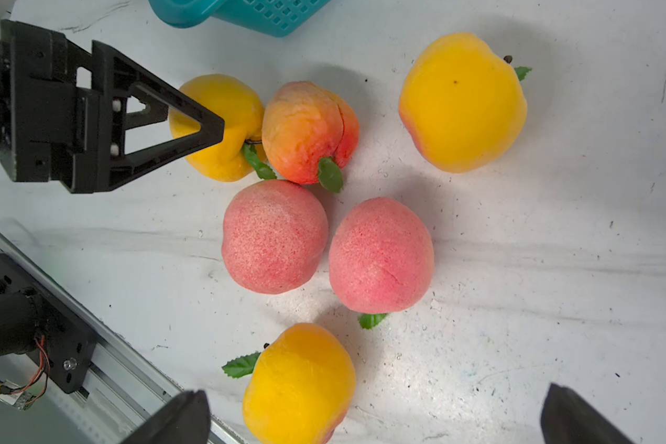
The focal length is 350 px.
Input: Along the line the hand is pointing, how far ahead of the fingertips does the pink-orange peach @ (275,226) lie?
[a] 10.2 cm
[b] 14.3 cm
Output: b
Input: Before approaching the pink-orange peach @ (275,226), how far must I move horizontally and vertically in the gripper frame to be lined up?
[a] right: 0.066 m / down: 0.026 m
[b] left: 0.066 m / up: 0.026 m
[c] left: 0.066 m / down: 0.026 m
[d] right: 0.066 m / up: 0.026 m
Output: c
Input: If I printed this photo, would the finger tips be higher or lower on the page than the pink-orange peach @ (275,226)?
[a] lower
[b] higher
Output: a
